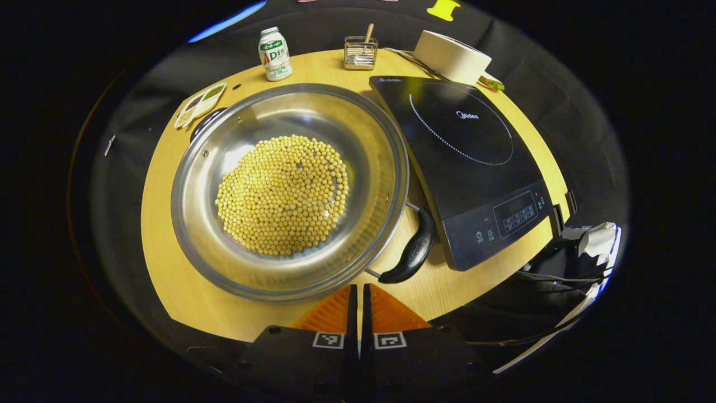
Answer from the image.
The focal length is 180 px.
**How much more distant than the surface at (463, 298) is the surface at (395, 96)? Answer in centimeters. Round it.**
3

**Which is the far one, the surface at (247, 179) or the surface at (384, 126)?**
surface at (247, 179)

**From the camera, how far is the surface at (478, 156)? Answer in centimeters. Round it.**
20

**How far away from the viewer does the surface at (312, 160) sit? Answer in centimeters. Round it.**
22

